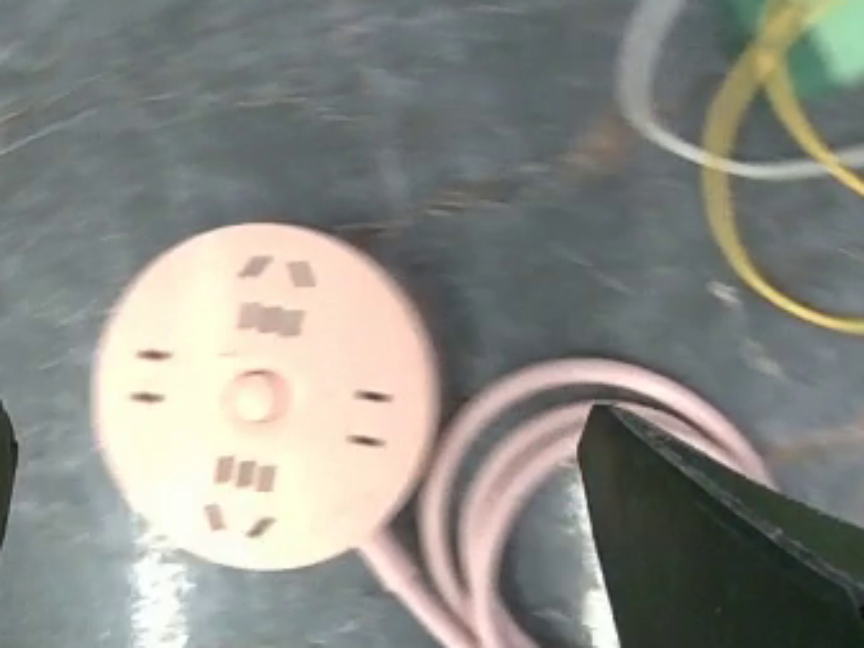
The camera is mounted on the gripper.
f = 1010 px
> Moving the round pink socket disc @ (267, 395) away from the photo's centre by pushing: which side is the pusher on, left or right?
right
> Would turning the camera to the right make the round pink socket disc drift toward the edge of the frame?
yes
